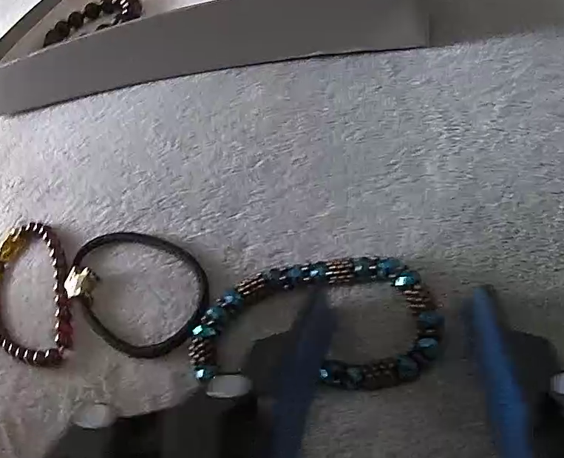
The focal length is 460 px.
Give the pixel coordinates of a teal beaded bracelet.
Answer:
(428, 324)

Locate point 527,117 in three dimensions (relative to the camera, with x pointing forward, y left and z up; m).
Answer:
(0.146, -0.089, 0.041)

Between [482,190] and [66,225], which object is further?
[66,225]

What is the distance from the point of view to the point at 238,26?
0.191 metres

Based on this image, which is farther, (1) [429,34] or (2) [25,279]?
(1) [429,34]

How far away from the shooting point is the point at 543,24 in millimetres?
177

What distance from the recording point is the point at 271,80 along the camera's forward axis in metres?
0.198

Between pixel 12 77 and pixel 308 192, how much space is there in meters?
0.208

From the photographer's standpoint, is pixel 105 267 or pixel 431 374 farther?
pixel 105 267

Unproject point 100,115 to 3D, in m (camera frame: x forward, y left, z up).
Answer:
(0.224, 0.099, 0.056)

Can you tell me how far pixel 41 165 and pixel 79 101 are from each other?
4.8 centimetres

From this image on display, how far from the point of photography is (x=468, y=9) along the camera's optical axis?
19.8 centimetres

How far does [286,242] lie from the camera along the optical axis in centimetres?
14.4

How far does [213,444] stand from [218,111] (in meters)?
0.154

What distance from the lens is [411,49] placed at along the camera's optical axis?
187 millimetres

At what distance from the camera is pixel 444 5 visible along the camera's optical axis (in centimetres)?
20.5

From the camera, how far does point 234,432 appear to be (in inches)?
2.89

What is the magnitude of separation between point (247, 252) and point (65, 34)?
0.284 meters
